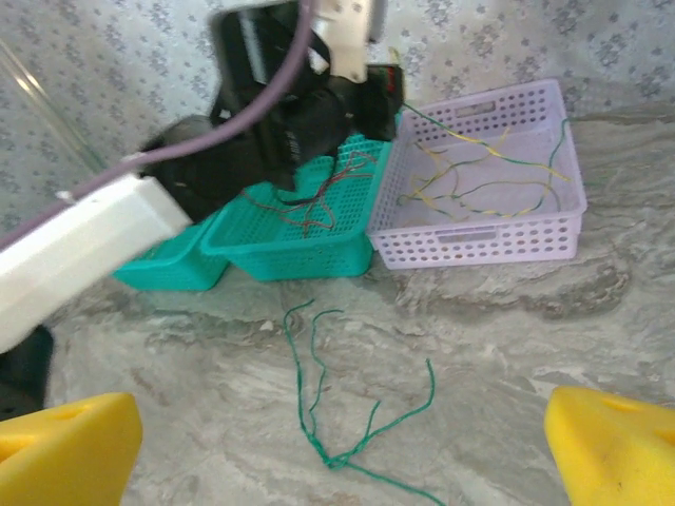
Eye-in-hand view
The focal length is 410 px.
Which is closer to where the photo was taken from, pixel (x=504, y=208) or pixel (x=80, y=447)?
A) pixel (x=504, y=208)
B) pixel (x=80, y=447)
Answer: B
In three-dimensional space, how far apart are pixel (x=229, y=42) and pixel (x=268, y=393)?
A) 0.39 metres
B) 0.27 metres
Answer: A
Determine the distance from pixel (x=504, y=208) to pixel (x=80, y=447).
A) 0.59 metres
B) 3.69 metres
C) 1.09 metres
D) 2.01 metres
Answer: A
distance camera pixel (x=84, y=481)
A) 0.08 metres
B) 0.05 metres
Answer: A
